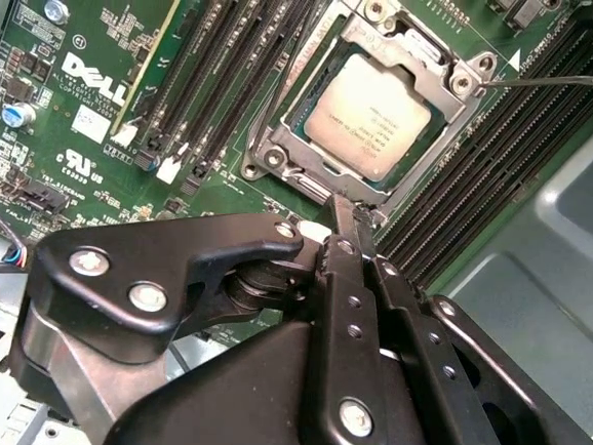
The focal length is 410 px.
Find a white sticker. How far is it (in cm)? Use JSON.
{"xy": [90, 123], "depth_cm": 17.1}
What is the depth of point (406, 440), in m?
0.07
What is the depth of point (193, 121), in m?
0.17
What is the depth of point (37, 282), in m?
0.07
